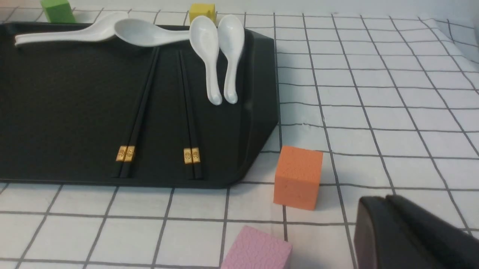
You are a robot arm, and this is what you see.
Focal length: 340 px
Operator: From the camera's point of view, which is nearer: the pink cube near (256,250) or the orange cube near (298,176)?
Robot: pink cube
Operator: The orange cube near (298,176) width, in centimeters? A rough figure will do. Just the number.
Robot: 3
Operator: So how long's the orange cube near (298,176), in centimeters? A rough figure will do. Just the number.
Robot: 5
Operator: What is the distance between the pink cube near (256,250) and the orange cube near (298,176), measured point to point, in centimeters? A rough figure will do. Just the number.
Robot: 6
